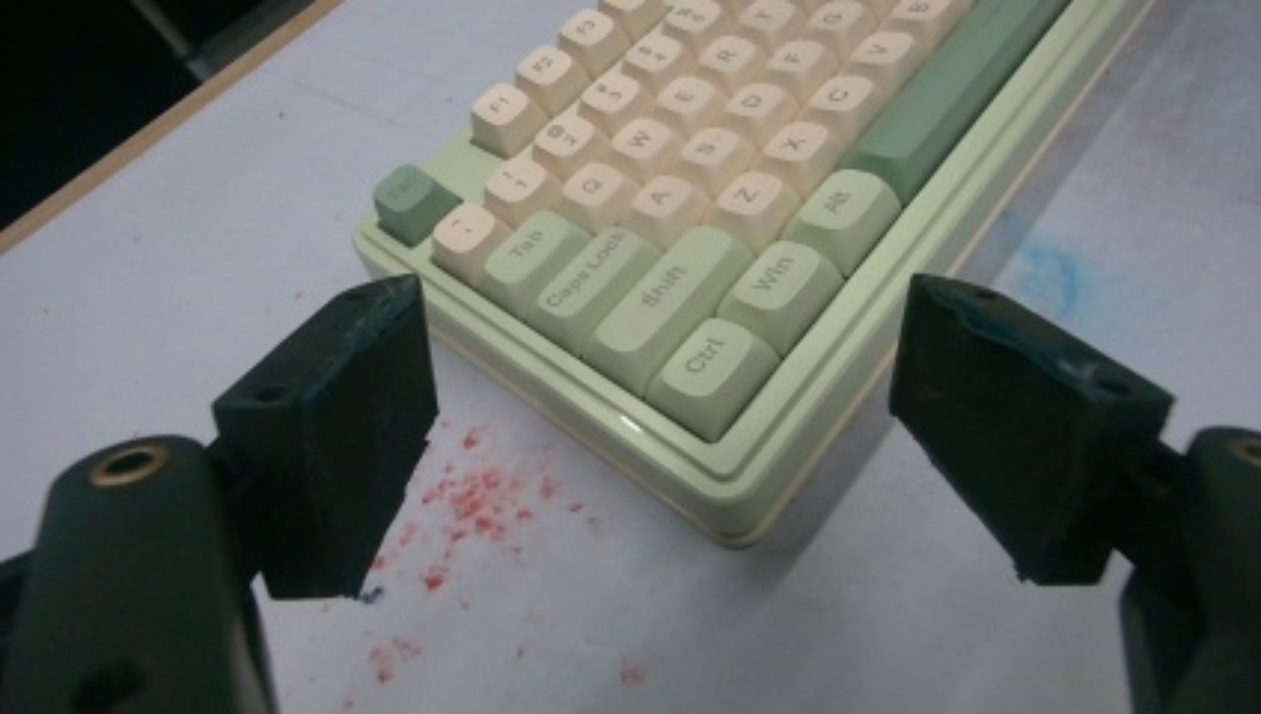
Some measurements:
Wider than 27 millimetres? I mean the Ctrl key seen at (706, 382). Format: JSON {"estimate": false}
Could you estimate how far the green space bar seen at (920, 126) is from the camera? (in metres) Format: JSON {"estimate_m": 0.145}
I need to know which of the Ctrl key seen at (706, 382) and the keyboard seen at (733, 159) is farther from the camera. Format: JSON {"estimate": "keyboard"}
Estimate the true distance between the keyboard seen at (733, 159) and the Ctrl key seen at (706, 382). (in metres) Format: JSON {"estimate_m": 0.063}
